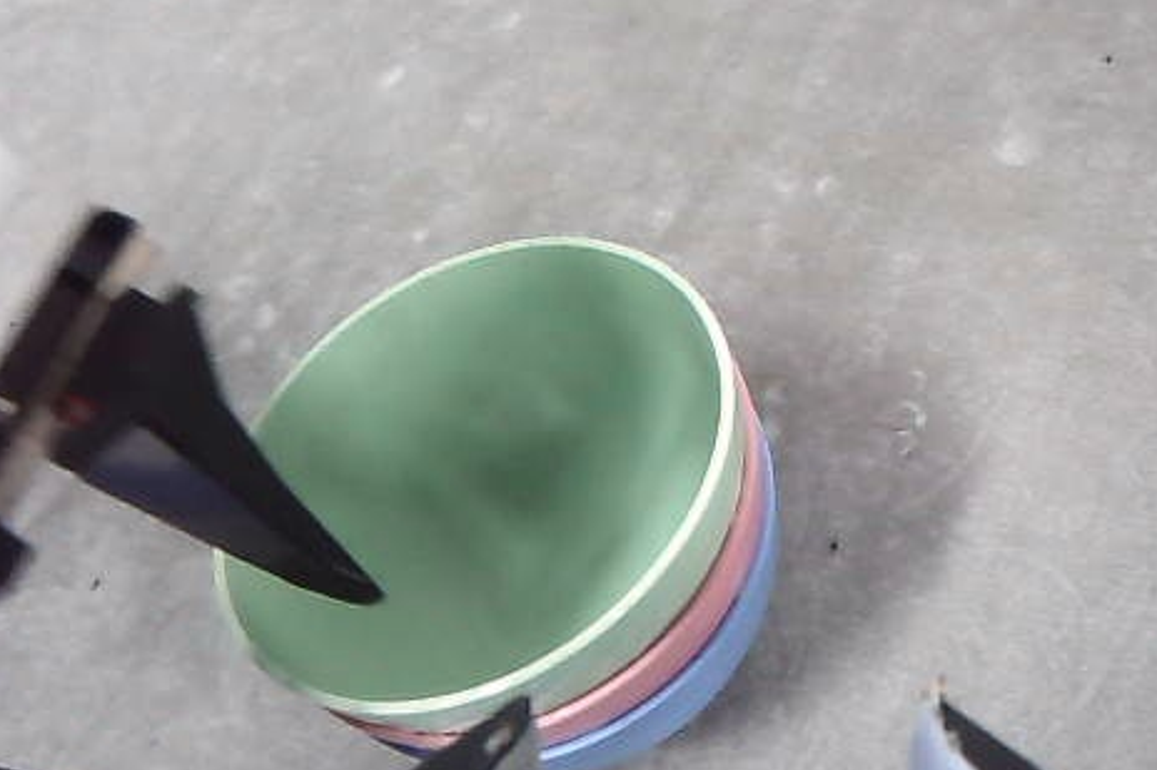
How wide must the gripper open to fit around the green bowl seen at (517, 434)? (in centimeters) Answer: 14.3 centimeters
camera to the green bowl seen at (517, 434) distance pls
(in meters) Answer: 0.365 meters
